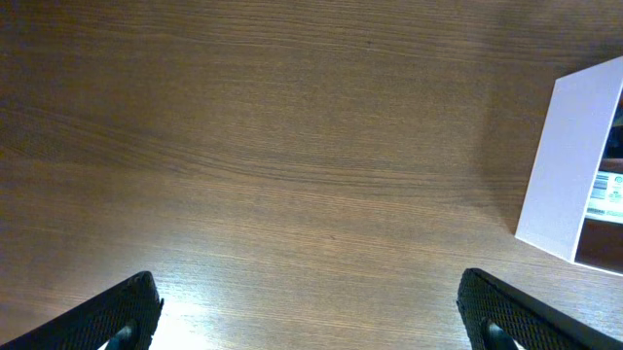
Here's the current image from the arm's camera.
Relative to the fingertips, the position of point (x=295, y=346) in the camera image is lower.
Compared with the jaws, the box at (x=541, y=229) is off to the right.
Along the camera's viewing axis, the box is 33.1 cm out.
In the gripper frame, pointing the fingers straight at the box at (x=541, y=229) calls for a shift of 24.1 cm to the right and 12.5 cm down.
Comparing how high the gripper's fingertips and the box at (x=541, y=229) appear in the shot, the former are lower.
